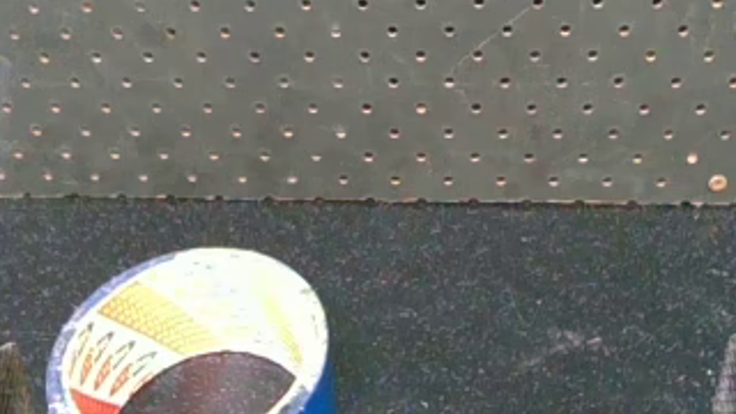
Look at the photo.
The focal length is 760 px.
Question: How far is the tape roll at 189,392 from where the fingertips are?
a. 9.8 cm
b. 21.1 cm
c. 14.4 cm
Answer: b

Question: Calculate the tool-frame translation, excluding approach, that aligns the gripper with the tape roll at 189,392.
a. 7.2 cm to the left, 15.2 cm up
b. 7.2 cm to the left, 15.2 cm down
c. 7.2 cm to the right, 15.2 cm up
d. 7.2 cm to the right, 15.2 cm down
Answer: b

